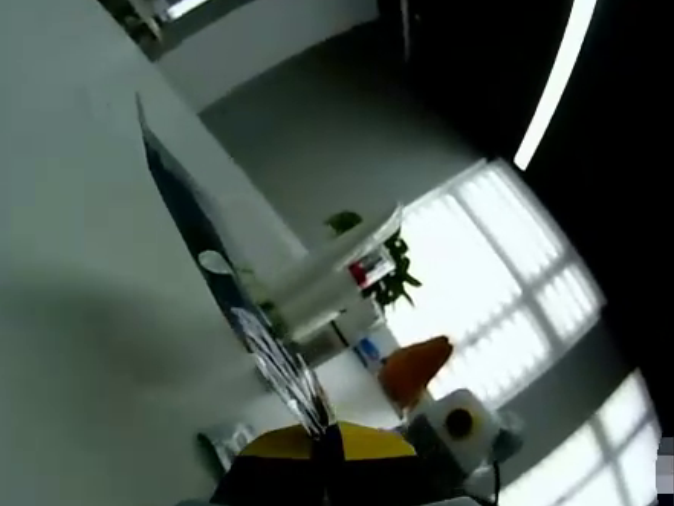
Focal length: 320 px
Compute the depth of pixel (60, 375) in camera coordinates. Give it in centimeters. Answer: ~10.5 cm
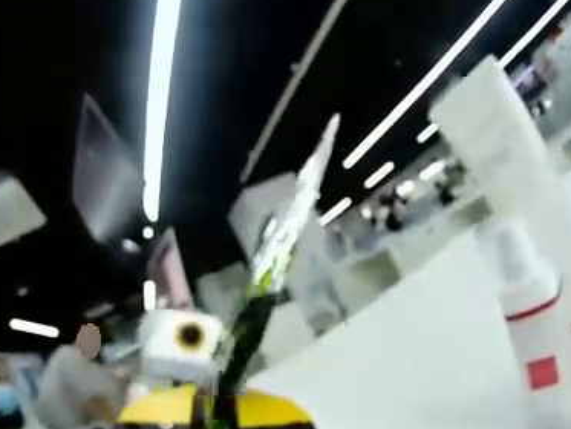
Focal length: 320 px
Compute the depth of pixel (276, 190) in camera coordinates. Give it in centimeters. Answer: ~493.7 cm
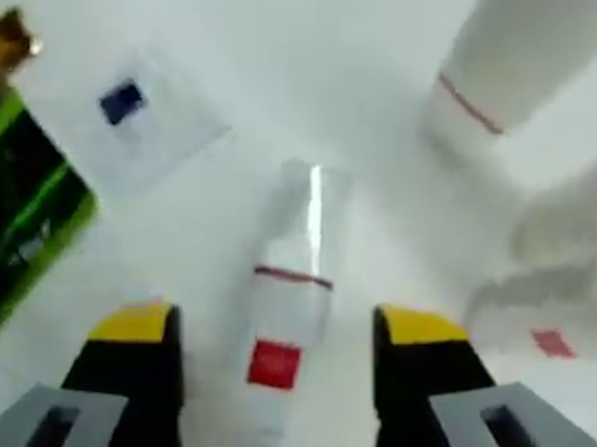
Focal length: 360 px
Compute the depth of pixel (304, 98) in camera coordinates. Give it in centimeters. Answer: ~16.5 cm
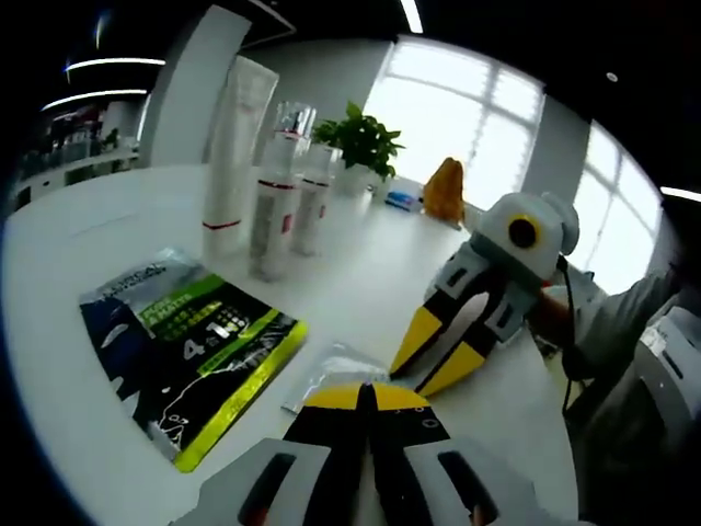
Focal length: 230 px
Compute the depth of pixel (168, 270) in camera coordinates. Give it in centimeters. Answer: ~18.2 cm
